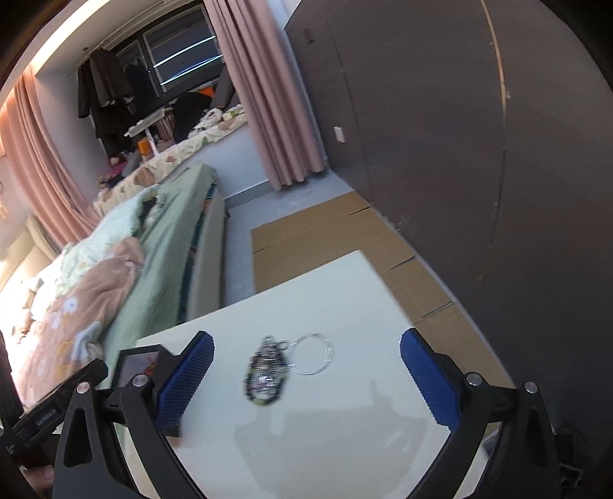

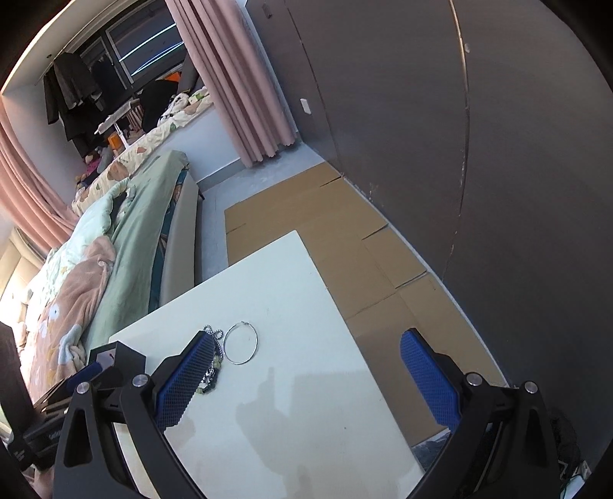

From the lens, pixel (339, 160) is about 1.083 m away.
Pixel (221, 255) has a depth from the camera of 1.107 m.
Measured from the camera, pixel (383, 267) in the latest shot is 0.784 m away.
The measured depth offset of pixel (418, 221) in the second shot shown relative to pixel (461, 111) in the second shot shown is 0.375 m.
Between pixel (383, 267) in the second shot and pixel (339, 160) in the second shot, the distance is 0.611 m.
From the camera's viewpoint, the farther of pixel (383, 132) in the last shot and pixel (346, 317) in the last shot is pixel (346, 317) in the last shot.
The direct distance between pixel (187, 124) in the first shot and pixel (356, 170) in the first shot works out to 1.427 m.
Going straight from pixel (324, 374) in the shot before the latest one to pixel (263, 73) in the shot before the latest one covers 1.574 m.
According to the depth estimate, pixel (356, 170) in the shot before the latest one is 1.209 m from the camera.
